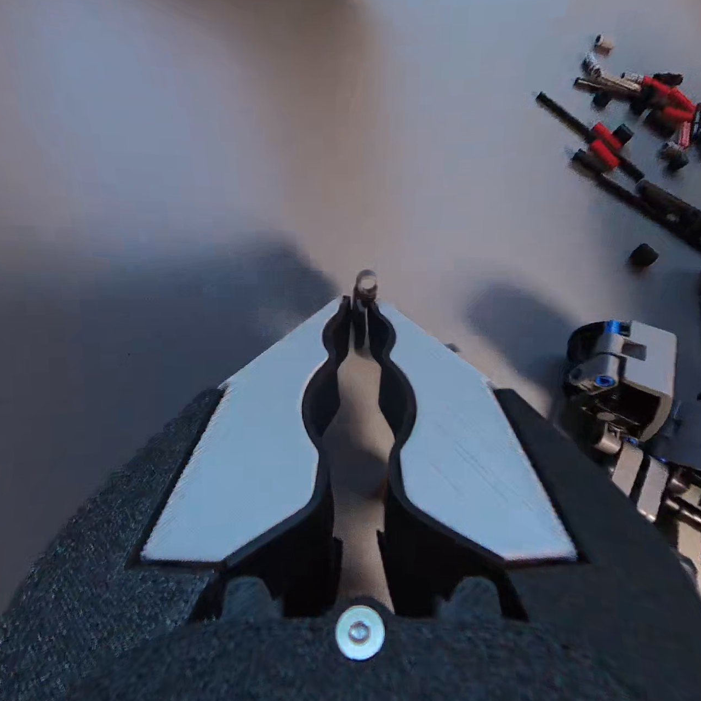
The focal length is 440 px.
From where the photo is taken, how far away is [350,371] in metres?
0.16

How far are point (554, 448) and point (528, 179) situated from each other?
156mm

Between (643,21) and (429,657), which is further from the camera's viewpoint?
(643,21)

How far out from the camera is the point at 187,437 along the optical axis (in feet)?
0.28

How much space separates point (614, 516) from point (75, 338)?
0.15m

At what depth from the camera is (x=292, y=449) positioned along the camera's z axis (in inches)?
3.20

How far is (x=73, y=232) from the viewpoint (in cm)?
15.4

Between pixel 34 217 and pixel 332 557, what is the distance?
0.15 metres

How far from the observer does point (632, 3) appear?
24.2 centimetres

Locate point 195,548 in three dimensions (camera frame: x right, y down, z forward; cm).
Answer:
(-2.3, 2.9, 6.5)

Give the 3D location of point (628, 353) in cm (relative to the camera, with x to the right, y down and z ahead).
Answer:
(9.0, 0.1, 14.0)

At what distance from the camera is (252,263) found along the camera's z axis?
0.16m

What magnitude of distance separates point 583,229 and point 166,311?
0.18 m

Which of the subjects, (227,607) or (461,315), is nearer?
(227,607)

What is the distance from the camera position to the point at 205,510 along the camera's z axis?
0.07 metres

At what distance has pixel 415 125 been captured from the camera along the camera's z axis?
0.633 feet
